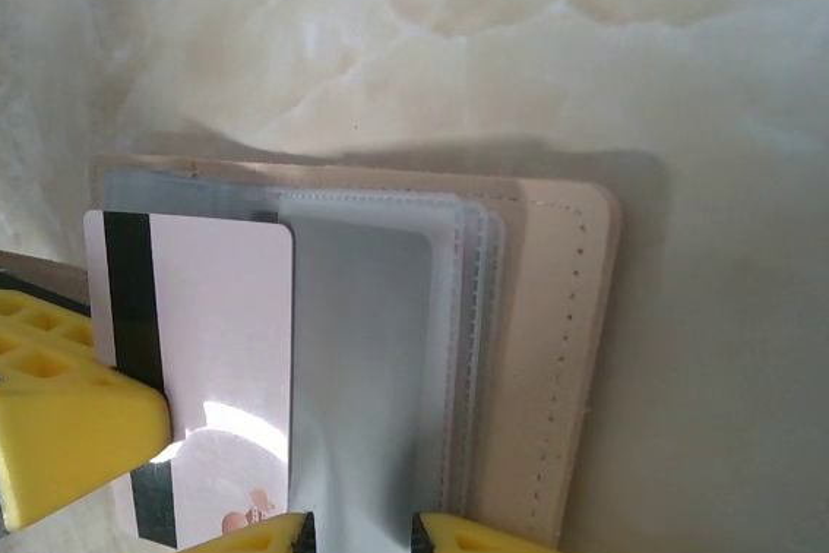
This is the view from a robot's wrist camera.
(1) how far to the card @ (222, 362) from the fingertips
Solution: About 50 mm
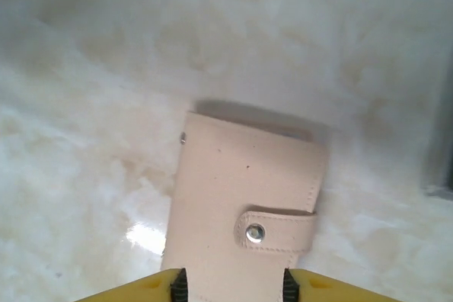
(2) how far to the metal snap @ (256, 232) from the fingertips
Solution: About 70 mm
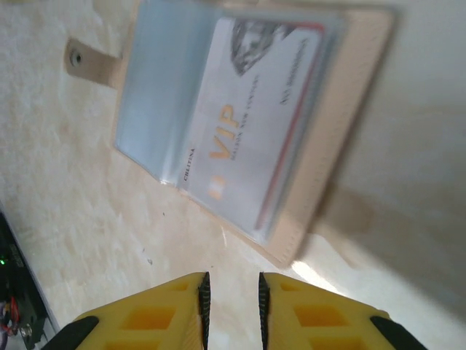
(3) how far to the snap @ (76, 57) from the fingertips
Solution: About 167 mm
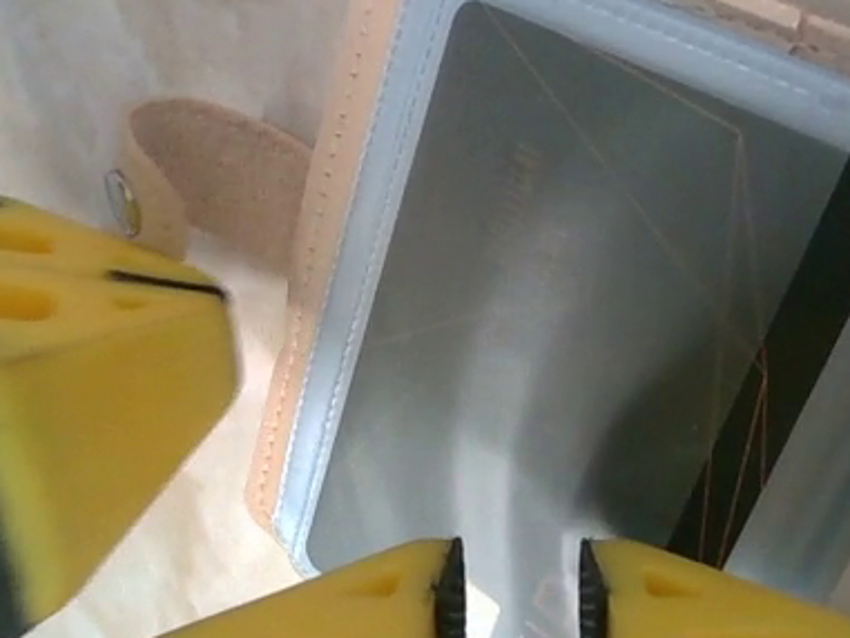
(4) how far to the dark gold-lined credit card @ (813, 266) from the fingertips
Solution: About 45 mm
